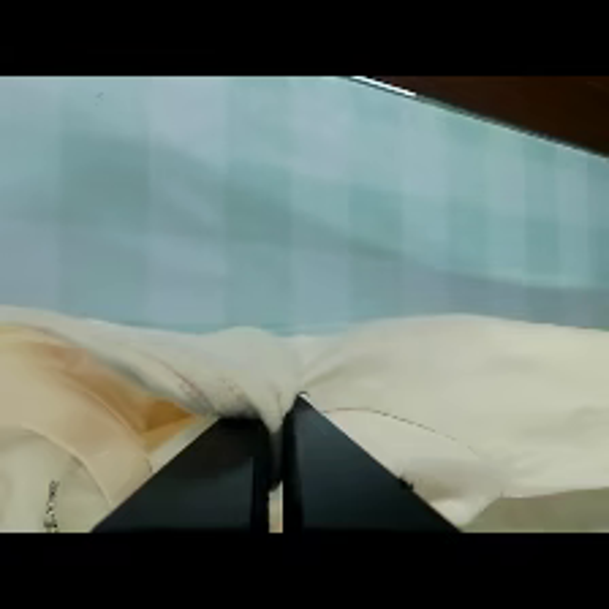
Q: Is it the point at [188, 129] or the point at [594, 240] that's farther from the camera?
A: point at [594, 240]
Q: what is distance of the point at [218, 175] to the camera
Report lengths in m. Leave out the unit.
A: 0.310
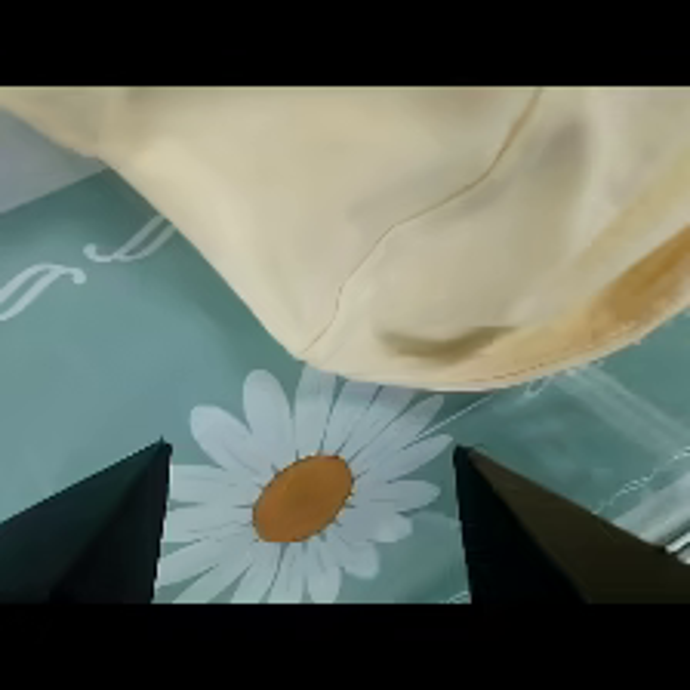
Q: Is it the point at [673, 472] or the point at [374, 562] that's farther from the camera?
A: point at [673, 472]
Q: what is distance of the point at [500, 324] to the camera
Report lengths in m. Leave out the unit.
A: 0.258
